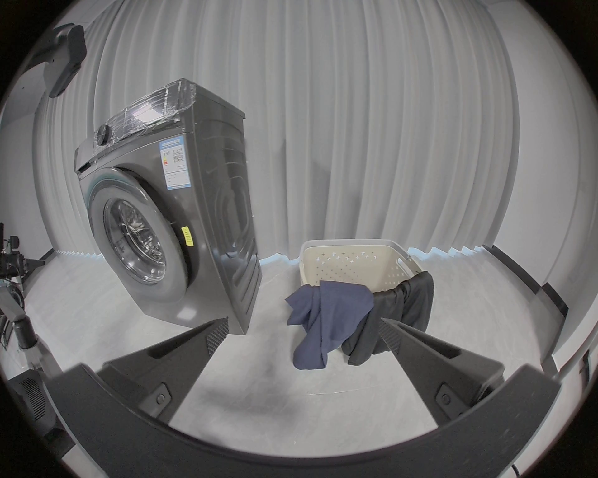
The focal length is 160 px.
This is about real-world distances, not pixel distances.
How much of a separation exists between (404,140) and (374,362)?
1.060 meters

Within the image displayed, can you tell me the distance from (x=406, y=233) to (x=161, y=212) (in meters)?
1.250

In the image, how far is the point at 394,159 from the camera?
768 mm

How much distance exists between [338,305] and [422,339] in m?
0.320

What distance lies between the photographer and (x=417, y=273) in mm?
447

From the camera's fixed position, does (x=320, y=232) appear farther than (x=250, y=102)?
Yes

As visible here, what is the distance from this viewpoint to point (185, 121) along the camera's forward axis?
0.240 metres

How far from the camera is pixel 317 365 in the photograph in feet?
1.448

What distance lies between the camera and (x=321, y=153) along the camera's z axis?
30.92 inches

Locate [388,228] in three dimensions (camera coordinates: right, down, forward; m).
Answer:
(0.575, -0.067, 0.966)

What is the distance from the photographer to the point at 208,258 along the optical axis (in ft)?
1.294

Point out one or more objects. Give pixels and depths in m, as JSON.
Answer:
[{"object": "navy blue garment", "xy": [327, 317], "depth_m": 0.369}, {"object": "black garment", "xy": [398, 308], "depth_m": 0.392}, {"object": "cream laundry basket", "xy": [358, 261], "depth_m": 0.643}]

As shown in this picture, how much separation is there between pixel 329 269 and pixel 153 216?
2.024 ft

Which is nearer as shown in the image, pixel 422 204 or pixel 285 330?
pixel 285 330

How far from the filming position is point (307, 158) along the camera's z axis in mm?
831

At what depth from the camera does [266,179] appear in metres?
0.867

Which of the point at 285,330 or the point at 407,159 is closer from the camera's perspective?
the point at 285,330

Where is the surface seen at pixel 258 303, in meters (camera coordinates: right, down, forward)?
(-0.205, 0.324, 0.765)
